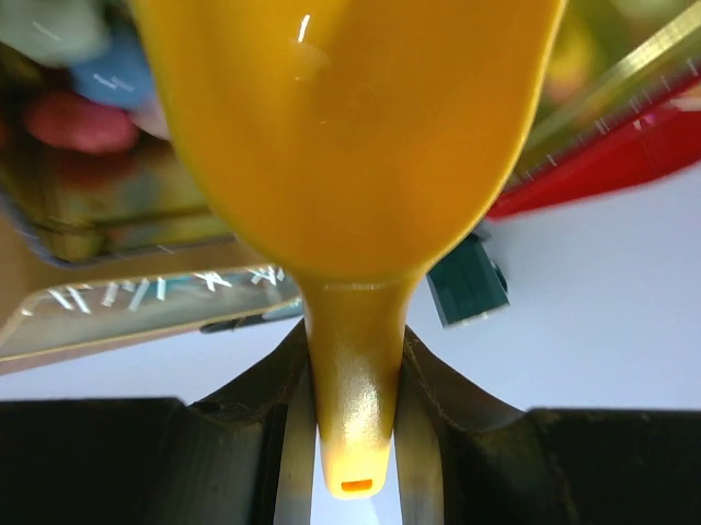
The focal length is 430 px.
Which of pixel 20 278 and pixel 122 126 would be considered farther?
pixel 20 278

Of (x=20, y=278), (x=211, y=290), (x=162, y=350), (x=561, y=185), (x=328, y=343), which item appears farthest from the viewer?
(x=162, y=350)

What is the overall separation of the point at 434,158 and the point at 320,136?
0.066 feet

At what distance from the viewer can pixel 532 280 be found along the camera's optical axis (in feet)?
1.78

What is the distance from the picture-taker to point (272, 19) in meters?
0.07

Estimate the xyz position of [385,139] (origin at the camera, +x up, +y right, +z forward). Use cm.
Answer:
(2.3, 0.4, 7.5)

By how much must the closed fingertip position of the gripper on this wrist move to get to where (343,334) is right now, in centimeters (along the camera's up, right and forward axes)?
(0.5, -0.2, -6.0)

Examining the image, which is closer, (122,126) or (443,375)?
(443,375)

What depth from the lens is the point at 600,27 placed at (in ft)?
0.45

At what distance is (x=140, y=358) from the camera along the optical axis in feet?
2.16

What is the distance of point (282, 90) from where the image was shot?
7.1 cm

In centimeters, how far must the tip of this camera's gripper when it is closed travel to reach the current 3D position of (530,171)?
10.0

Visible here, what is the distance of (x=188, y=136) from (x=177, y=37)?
0.01 meters

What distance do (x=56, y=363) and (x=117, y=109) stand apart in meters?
0.61

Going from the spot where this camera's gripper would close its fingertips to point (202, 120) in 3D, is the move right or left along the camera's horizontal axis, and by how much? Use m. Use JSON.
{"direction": "left", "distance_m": 0.023}

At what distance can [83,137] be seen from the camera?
0.379ft

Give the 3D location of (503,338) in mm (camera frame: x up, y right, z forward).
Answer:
(-94, 195, 581)

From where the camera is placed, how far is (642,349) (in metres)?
0.46

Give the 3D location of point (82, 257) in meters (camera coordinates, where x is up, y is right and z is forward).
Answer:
(0.004, -0.094, 0.145)

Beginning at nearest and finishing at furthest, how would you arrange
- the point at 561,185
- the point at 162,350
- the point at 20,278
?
1. the point at 20,278
2. the point at 561,185
3. the point at 162,350

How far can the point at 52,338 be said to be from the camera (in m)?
0.23

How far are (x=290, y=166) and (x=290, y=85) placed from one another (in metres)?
0.01

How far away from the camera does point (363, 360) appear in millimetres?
95

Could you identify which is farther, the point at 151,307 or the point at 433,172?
the point at 151,307

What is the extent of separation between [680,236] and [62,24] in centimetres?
50.7

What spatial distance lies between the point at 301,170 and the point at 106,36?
60mm

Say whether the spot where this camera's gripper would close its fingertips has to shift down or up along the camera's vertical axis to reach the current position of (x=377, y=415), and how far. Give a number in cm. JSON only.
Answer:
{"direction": "down", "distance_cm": 1.8}
